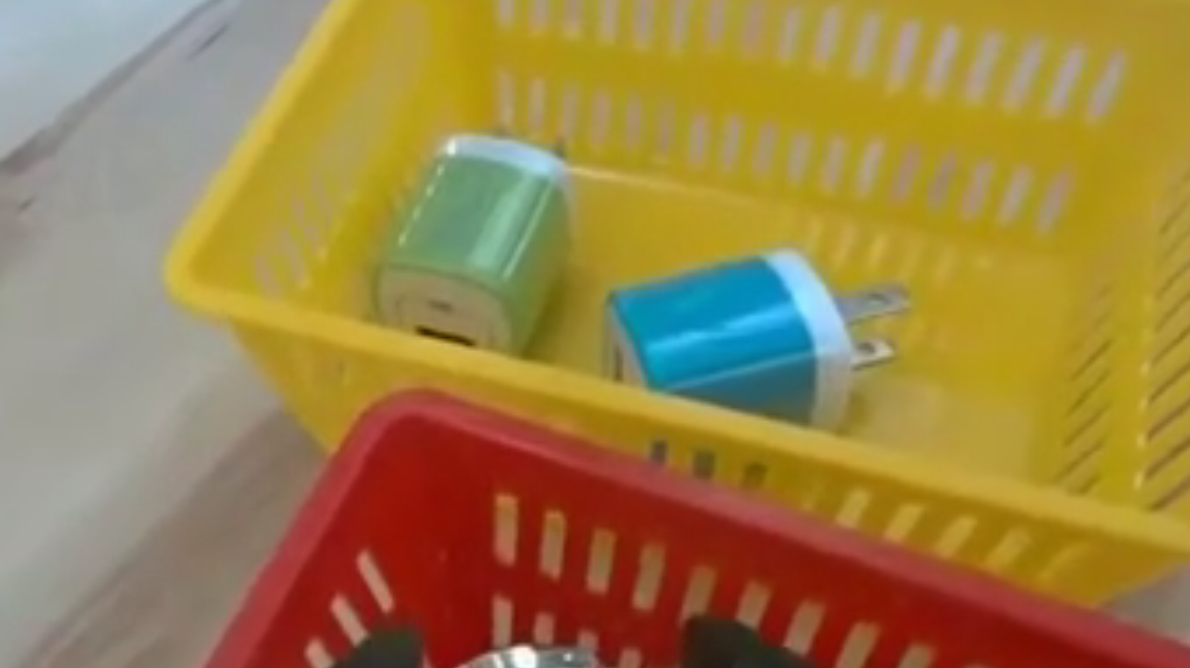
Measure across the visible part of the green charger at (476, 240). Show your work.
True span ≈ 3.2 cm
Edges: (402, 218), (562, 266)
Span in the image = sqrt((562 - 402)^2 + (266 - 218)^2) = 167 px
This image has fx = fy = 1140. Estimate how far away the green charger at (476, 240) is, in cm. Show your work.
Distance from the camera = focal length * true span / span in the image = 1140 * 3.2 / 167 = 21.8 cm
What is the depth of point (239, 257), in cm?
18.1
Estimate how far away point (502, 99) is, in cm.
24.4
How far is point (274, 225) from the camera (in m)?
0.188
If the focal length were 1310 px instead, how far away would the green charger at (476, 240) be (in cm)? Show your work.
Distance from the camera = focal length * true span / span in the image = 1310 * 3.2 / 167 = 25.1 cm
